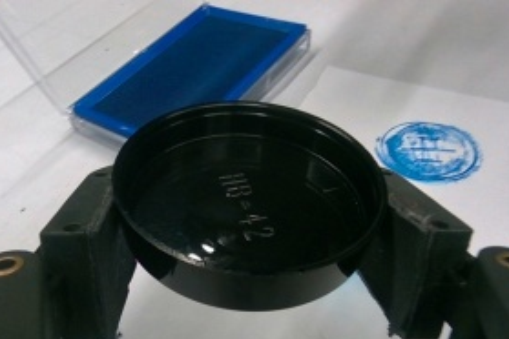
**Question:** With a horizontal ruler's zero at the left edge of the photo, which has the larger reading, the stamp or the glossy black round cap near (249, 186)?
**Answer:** the stamp

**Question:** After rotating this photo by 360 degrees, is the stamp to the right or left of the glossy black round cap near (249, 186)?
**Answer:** right

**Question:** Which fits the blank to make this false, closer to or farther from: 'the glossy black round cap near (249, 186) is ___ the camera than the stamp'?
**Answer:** farther from

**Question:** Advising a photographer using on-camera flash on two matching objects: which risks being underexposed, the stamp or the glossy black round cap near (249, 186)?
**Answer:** the stamp

